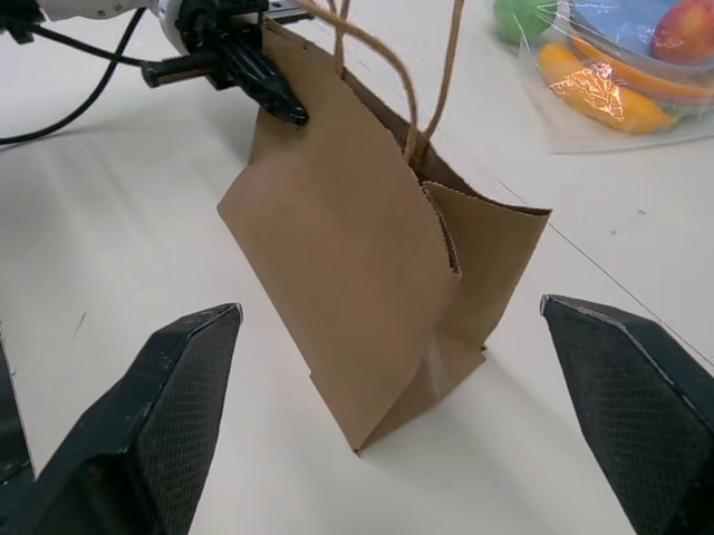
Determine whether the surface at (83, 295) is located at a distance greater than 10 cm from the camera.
Yes.
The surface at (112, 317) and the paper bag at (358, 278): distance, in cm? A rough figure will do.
Approx. 17 cm.
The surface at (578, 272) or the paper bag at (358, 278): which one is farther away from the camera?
The surface at (578, 272).
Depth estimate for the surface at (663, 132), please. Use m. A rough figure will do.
Approx. 0.45 m.
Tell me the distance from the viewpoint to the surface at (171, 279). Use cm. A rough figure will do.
Approx. 30 cm.
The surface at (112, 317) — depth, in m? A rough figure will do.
Approx. 0.28 m.
